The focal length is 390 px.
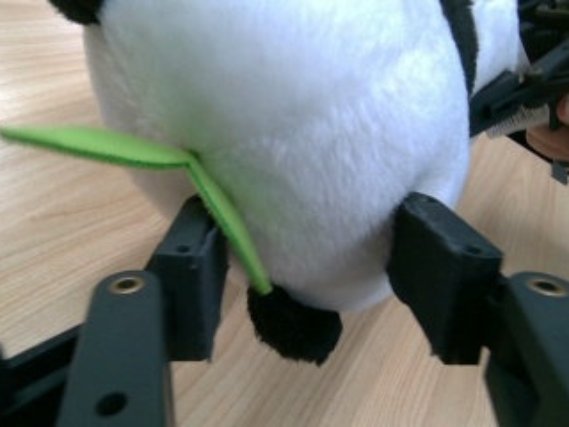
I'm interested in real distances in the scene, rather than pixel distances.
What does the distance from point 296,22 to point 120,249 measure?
0.16m

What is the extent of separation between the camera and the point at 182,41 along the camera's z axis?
0.08 meters

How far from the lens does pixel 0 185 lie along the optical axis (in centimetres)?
19.8

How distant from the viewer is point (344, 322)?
0.22m

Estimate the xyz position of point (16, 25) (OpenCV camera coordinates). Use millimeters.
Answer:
(-215, -150, 299)

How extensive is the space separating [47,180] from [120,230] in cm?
5.2

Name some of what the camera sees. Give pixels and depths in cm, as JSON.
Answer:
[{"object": "small black tuft", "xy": [294, 324], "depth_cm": 12.0}, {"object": "green felt leaf", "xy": [162, 164], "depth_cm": 9.0}]

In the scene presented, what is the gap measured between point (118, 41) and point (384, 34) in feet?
0.21

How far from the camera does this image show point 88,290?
0.18 meters

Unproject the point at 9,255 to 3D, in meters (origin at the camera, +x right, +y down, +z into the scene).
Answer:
(-0.129, 0.020, 0.176)

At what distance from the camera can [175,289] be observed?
0.07 meters

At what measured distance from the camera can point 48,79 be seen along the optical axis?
0.27 metres

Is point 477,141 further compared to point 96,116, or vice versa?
point 477,141

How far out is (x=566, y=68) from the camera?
0.20 meters

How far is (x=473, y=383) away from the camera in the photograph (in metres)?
0.23

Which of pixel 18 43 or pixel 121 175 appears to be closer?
pixel 121 175

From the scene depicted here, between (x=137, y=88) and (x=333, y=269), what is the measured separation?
64 millimetres

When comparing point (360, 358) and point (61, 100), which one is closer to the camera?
point (360, 358)
